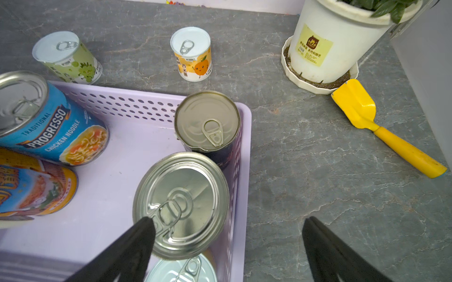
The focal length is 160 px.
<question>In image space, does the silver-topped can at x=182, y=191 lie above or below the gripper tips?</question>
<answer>above</answer>
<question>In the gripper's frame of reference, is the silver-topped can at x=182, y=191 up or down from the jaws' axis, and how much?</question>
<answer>down 2.1 centimeters</answer>
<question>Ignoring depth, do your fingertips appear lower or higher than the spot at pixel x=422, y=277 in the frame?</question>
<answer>higher</answer>
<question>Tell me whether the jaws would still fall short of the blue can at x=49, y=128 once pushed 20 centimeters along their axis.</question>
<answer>no</answer>
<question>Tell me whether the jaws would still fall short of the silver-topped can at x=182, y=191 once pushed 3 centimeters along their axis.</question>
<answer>yes</answer>
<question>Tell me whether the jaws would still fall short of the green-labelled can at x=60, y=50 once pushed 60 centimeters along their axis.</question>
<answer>no</answer>
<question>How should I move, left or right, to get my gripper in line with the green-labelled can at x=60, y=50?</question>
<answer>left</answer>
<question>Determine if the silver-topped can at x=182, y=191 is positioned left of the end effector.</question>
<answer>yes</answer>
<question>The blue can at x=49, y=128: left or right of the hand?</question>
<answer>left</answer>
